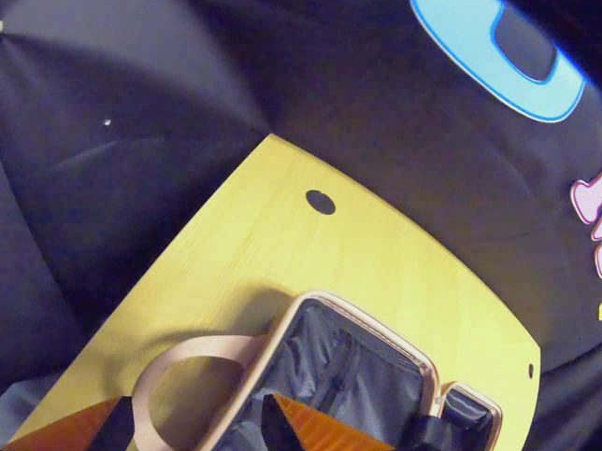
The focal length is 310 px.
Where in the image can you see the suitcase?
(341, 372)

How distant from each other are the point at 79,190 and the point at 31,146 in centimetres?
12.2

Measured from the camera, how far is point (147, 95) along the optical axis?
388 mm

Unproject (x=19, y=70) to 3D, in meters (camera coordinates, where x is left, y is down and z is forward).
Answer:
(0.312, -0.253, 0.201)

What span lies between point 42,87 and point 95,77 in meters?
0.08

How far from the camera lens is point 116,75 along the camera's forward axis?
32.9cm

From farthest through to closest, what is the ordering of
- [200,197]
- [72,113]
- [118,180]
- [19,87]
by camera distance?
[200,197] > [118,180] > [72,113] > [19,87]

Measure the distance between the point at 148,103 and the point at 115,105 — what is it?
0.05 m

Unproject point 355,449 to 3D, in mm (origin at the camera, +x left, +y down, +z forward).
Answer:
(-29, 87, 79)

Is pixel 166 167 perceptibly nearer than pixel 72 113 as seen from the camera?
No

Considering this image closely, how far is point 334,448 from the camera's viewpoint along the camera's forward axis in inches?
3.16

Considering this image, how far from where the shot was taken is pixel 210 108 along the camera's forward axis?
1.558 ft

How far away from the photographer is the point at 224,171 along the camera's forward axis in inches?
23.61

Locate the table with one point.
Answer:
[277,243]

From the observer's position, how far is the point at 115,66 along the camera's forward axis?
1.044 ft

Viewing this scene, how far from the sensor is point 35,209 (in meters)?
0.31

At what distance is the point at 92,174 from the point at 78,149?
5.4cm

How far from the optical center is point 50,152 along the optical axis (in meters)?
0.30

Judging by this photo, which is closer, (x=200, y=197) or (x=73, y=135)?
(x=73, y=135)
